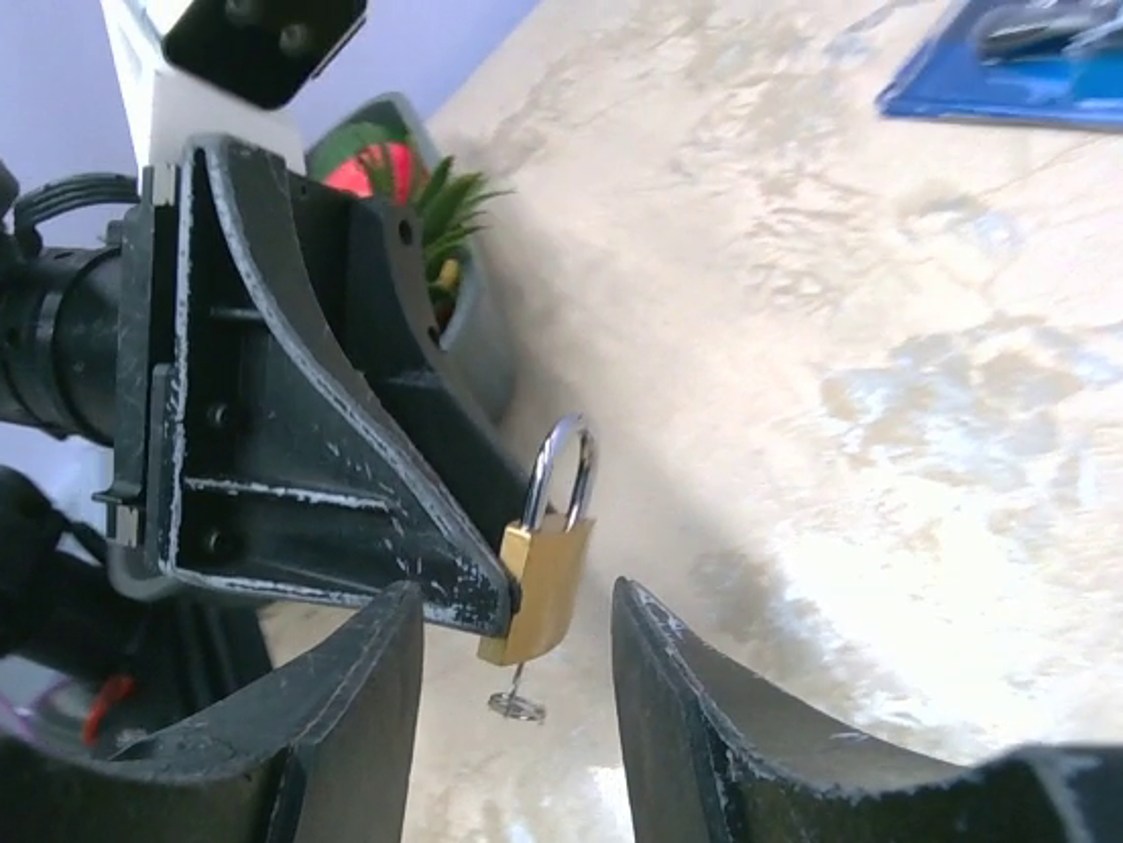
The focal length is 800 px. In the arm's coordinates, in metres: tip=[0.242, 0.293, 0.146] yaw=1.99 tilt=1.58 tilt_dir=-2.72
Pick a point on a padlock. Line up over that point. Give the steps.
Padlock: at (542, 548)
Spot straight below the gripper: (769, 804)
Gap right in the image ≈ -0.003 m
Gap up in the image ≈ 0.022 m
Image right, in the arm's axes = (cos(yaw), sin(yaw)) = (cos(1.99), sin(1.99)) = (-0.407, 0.913)
Image up, in the arm's axes = (-sin(yaw), cos(yaw)) = (-0.913, -0.407)
Move = gap right * image right + gap up * image up = -0.003 * (-0.407, 0.913) + 0.022 * (-0.913, -0.407) = (-0.019, -0.012) m
Goal = tip + move = (0.242, 0.293) + (-0.019, -0.012) = (0.223, 0.281) m
Distance to move = sqrt((-0.019)^2 + (-0.012)^2) = 0.022 m
Lined up to begin with (within 0.02 m)? 0.022 >= 0.02, so no
